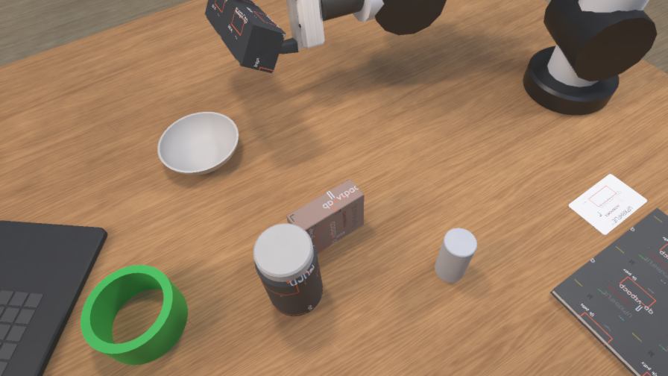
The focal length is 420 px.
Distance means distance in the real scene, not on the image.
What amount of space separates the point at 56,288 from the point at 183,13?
580 millimetres

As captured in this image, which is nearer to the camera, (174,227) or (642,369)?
(642,369)

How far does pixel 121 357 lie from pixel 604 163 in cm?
63.8

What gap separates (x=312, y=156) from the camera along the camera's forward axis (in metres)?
0.608

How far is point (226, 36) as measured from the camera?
50.0 cm

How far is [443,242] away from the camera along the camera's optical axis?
444mm

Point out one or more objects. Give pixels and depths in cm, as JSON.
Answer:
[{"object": "bowl", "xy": [198, 143], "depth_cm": 62.9}, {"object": "card", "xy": [607, 204], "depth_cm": 53.7}, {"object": "box", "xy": [331, 215], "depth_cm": 47.0}]

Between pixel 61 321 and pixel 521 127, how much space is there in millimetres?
648

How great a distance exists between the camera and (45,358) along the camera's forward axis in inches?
17.84

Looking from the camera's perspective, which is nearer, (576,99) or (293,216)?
(293,216)

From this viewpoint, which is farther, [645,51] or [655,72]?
[655,72]

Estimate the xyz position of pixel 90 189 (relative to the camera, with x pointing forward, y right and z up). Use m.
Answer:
(0.595, -0.344, -0.002)

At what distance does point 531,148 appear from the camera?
596mm

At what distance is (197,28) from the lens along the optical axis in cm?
80.6

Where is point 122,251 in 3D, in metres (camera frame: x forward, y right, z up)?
(0.534, -0.268, -0.081)

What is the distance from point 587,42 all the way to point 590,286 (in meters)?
0.301

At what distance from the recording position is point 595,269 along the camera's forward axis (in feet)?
1.568

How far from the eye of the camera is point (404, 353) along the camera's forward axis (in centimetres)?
44.5
